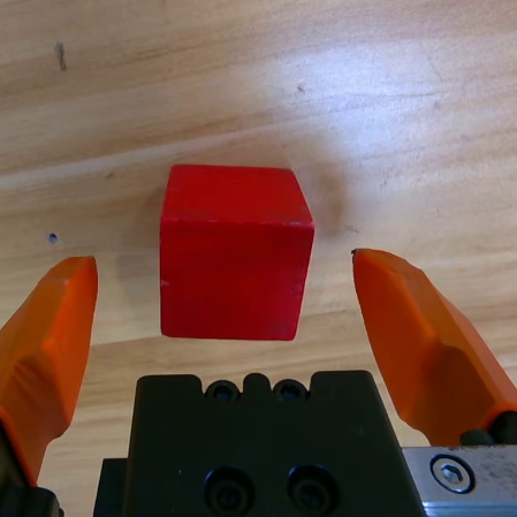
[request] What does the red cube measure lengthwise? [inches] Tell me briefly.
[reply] 2.2 inches or so.
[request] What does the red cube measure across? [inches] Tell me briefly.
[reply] Somewhere near 1.5 inches.
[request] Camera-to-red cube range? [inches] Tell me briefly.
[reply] Roughly 4.7 inches.
